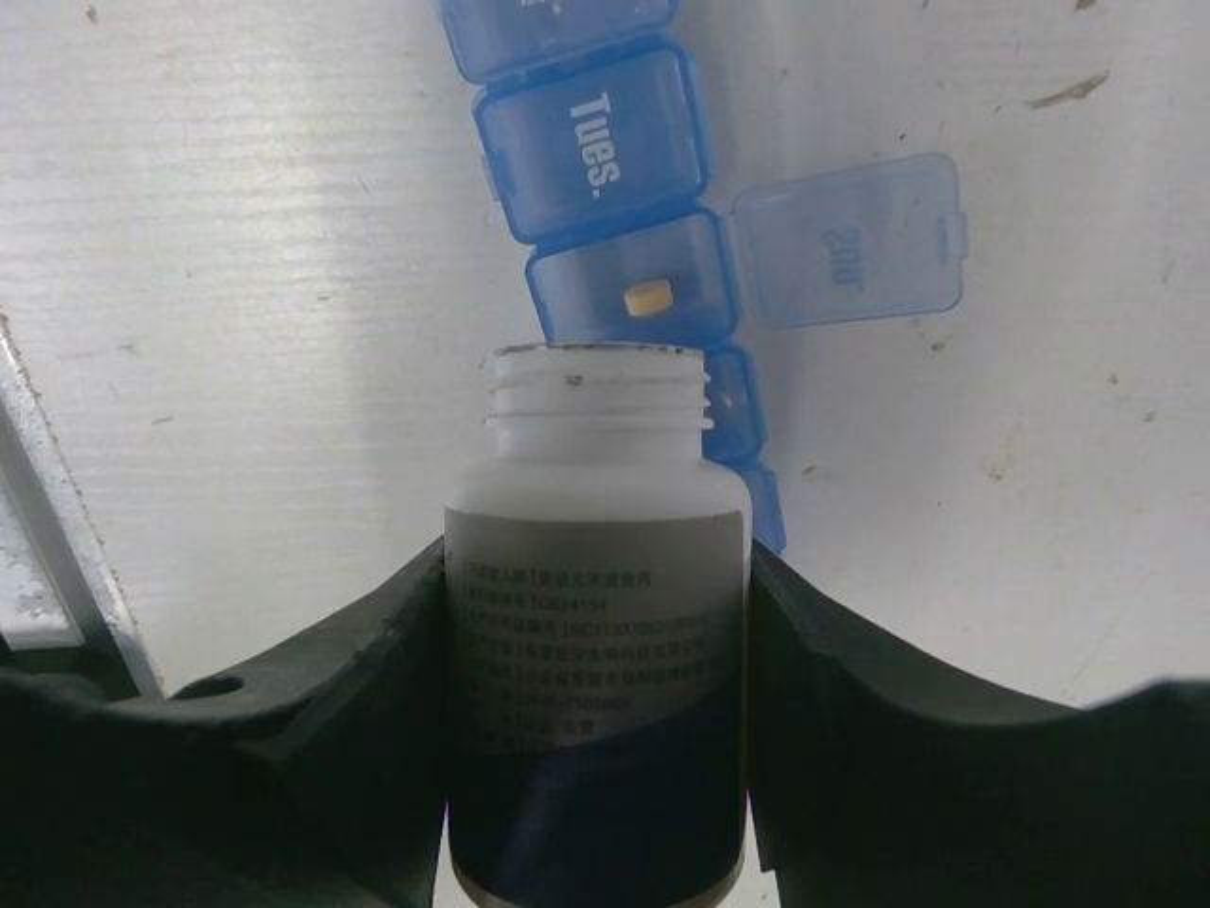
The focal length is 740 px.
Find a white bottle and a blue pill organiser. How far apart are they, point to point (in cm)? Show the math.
White bottle: pixel (598, 543), depth: about 10.0 cm
Blue pill organiser: pixel (594, 137), depth: about 12.9 cm
Gap across the image: about 6.8 cm
Depth gap = 12.9 - 10.0 = 2.9 cm
Straight-line distance = sqrt(gap across the image^2 + depth gap^2) = sqrt(6.8^2 + 2.9^2) = 7.4 cm
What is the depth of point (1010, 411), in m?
0.184
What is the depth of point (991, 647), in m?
0.220
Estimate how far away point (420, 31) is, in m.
0.140
